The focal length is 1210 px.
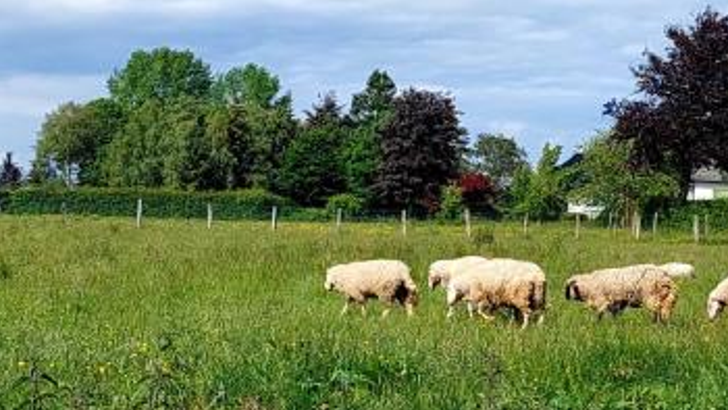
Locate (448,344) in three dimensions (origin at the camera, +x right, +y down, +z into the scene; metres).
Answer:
(0.89, 1.48, 12.86)

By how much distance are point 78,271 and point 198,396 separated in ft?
45.5

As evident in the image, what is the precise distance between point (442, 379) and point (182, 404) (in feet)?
8.60

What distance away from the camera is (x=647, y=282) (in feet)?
61.8

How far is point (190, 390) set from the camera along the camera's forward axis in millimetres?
9853

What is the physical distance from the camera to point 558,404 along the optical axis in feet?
30.5

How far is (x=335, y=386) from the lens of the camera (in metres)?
10.3

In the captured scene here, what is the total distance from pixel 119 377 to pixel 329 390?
188cm

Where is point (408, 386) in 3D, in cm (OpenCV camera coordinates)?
(39, 155, 1042)

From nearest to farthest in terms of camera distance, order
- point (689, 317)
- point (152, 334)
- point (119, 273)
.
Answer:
point (152, 334) → point (689, 317) → point (119, 273)

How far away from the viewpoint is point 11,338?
43.9ft

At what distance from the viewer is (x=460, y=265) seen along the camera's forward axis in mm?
22027

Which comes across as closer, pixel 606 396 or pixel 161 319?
pixel 606 396

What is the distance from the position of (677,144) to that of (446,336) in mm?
52682

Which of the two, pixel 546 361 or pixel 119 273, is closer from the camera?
pixel 546 361

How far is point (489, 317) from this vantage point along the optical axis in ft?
59.2

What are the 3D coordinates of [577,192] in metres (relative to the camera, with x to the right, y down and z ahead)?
(10.57, -0.61, 59.56)

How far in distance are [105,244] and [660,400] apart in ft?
73.1

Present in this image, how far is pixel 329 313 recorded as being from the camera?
18.1 meters

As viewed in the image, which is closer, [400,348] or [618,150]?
[400,348]

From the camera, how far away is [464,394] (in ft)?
32.3

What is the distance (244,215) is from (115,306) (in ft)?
164

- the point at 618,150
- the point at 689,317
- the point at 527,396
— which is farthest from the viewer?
the point at 618,150
